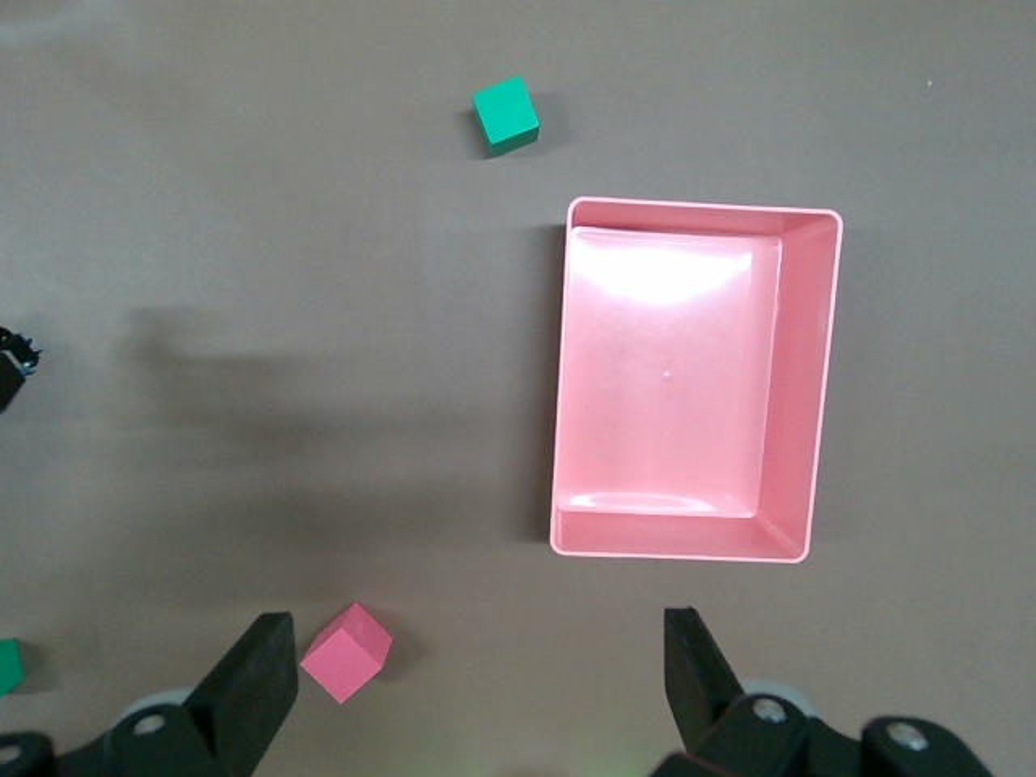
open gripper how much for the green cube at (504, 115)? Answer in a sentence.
It measures about 5.2 cm.
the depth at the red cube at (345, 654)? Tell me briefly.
62.4 cm, roughly.
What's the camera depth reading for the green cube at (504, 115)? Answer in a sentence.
The camera is 57.5 cm from the green cube at (504, 115).
